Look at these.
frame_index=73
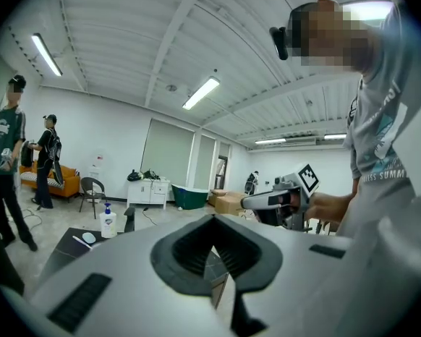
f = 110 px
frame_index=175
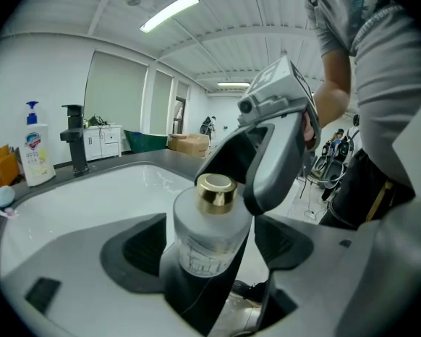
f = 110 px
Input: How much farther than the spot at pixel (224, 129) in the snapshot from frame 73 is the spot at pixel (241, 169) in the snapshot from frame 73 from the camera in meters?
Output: 1.12 metres, approximately.
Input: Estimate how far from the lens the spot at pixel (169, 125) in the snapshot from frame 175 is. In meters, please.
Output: About 3.53 metres from the camera.
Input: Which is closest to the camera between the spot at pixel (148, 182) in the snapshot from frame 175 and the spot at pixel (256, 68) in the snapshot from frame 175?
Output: That would be the spot at pixel (148, 182) in the snapshot from frame 175.
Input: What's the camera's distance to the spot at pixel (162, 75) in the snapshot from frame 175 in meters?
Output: The camera is 2.50 metres from the spot at pixel (162, 75) in the snapshot from frame 175.
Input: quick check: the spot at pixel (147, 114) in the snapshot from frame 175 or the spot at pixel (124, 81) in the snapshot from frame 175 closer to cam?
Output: Going with the spot at pixel (124, 81) in the snapshot from frame 175.
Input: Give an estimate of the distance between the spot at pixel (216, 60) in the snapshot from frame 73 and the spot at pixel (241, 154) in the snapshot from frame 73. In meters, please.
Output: approx 4.13 metres
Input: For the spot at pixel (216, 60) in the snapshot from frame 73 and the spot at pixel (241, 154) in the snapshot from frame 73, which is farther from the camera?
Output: The more distant is the spot at pixel (241, 154) in the snapshot from frame 73.
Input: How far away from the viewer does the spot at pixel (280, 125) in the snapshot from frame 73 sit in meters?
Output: The spot at pixel (280, 125) in the snapshot from frame 73 sits about 2.86 metres away.
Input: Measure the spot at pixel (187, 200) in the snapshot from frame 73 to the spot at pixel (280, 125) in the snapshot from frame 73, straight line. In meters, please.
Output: My estimate is 3.49 metres.
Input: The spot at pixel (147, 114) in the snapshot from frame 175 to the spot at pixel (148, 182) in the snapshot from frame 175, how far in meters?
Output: About 3.13 metres, straight-line.
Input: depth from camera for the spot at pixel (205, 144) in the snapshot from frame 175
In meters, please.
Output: The depth is 3.02 metres.
